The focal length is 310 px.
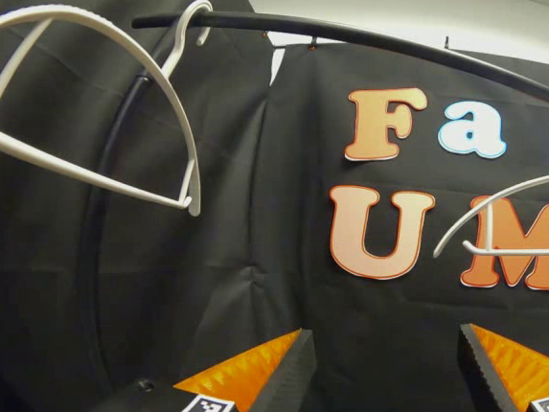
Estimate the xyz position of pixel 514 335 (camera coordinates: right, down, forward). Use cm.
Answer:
(65.1, 46.1, 61.5)

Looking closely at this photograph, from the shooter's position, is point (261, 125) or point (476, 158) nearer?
point (476, 158)

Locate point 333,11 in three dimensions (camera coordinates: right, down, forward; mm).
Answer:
(246, -1357, 1521)

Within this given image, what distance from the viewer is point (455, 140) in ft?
2.69

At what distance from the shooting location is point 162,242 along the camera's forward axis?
0.74 meters

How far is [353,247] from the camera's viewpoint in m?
0.91

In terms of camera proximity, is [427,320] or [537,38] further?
[537,38]

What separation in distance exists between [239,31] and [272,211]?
0.73m

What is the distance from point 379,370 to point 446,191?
67.5cm

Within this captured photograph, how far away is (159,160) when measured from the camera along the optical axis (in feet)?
2.36

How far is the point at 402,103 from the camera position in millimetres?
928

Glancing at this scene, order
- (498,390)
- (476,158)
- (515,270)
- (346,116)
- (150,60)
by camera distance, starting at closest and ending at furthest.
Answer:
(498,390) → (150,60) → (515,270) → (476,158) → (346,116)

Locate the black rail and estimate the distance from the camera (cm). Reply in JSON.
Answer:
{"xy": [397, 44], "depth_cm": 23.0}

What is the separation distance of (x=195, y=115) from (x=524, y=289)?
1.10 metres

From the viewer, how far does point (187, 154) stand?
0.81 m

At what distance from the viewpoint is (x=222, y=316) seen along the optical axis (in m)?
0.90

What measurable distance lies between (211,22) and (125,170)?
0.48 metres

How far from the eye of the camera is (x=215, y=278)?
2.991ft
